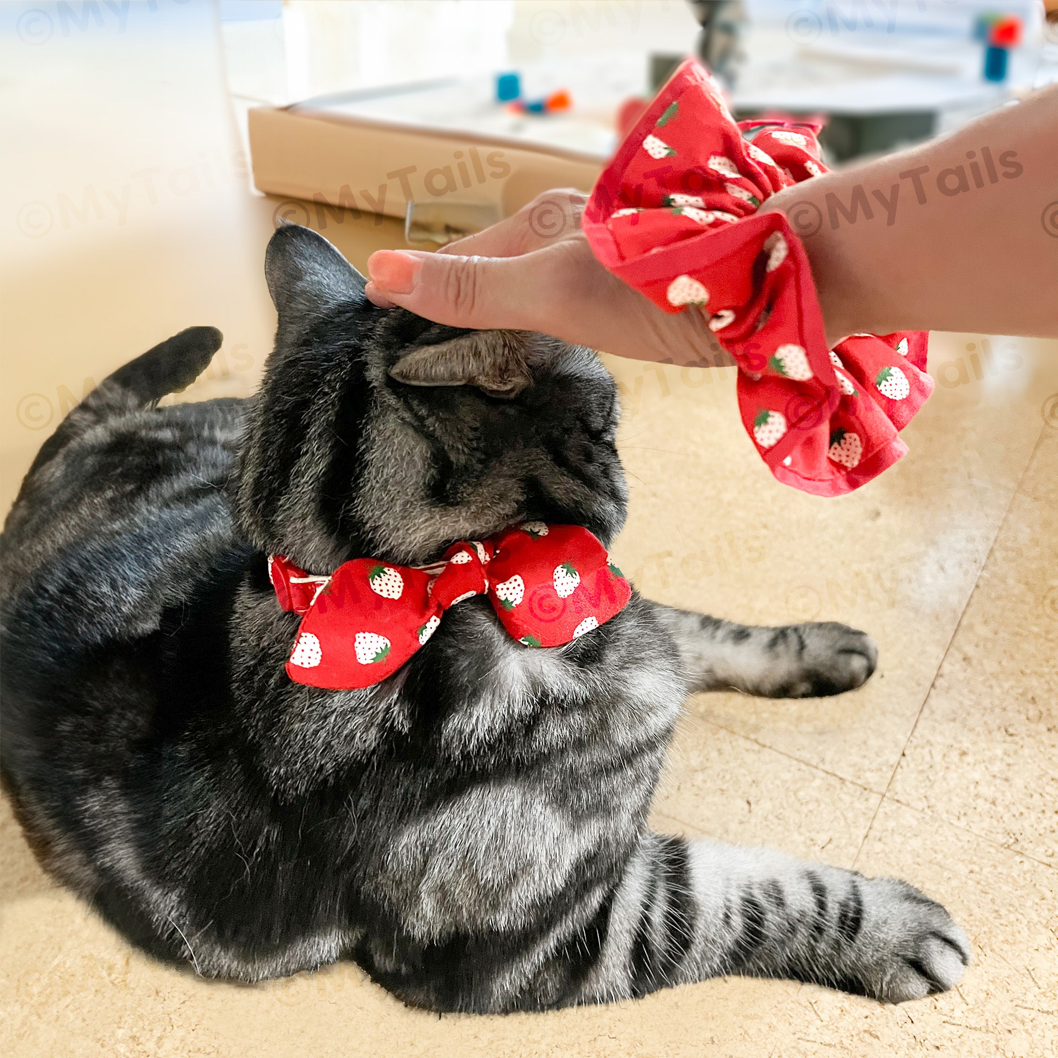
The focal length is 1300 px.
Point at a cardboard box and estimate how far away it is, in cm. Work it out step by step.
Pixel: (407, 159)
Endpoints: (252, 149), (601, 168)
Size in the image = sqrt((601 - 252)**2 + (168 - 149)**2) = 350 px
Real size ~ 24.0 cm
Depth = focal length * real size / size in the image = 1300 * 24.0 / 350 = 89.1 cm
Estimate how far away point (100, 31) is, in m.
0.76
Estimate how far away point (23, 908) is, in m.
0.55
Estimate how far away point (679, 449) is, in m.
0.78
